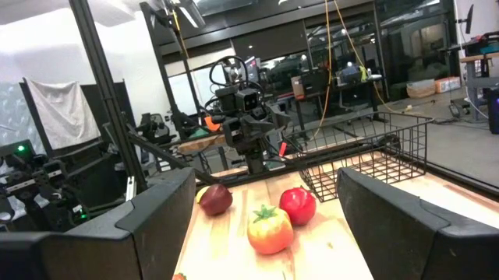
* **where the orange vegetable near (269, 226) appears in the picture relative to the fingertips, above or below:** Below.
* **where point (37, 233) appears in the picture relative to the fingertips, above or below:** Below.
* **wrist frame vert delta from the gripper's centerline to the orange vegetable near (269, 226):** Down 8.5 inches.
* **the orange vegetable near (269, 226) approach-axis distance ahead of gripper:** 9.1 inches.
